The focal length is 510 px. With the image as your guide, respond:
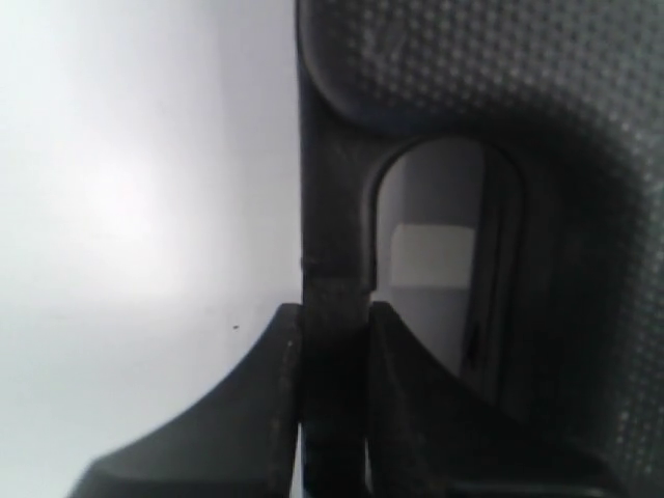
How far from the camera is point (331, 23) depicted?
7.1 cm

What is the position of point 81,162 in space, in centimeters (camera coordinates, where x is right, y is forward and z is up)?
(-6.3, 13.1, 1.6)

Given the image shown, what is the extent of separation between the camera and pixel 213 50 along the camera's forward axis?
0.396 feet

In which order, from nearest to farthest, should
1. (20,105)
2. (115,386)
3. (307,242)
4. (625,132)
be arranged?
(625,132) → (307,242) → (20,105) → (115,386)

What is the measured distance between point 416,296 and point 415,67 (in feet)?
0.262

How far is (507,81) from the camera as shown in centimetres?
7.0

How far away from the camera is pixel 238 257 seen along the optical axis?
137mm

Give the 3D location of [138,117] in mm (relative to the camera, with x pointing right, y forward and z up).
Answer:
(-47, 127, 27)

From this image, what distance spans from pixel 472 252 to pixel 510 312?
0.108 ft

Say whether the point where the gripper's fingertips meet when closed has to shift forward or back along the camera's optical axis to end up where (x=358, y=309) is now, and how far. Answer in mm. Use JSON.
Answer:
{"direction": "back", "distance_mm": 20}

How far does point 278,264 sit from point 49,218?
0.202ft

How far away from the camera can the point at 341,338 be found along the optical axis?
4.01 inches

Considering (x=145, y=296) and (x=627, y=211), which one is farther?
(x=145, y=296)

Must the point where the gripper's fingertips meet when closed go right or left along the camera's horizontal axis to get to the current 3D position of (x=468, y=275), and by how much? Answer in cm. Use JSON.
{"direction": "right", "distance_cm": 3.5}

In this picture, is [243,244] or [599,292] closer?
[599,292]

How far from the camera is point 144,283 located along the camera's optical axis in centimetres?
14.1

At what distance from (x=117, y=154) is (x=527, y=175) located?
9.7cm

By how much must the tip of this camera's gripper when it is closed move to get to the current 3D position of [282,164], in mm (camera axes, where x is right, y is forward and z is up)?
(-14, 9, 47)

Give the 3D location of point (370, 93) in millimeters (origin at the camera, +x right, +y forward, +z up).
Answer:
(6, 72, 19)

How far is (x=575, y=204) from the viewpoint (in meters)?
0.080

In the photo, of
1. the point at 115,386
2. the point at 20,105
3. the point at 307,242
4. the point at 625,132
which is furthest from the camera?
the point at 115,386

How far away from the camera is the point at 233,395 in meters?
0.076

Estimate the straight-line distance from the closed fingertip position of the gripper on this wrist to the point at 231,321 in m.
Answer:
0.038

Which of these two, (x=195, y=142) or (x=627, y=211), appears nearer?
(x=627, y=211)

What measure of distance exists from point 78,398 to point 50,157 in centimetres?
7.3

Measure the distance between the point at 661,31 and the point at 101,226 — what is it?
0.128m

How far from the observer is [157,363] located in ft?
0.490
